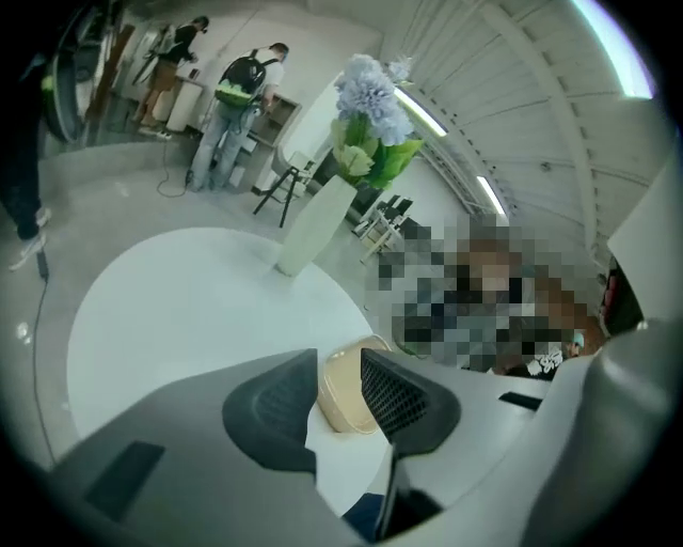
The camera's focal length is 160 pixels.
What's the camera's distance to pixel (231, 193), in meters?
1.76 m

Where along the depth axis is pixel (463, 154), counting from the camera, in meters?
2.37 m

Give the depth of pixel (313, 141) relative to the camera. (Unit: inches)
99 in

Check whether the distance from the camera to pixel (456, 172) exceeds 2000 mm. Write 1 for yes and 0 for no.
1

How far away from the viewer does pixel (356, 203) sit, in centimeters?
495 cm

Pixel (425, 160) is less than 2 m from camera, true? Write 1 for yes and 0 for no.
0

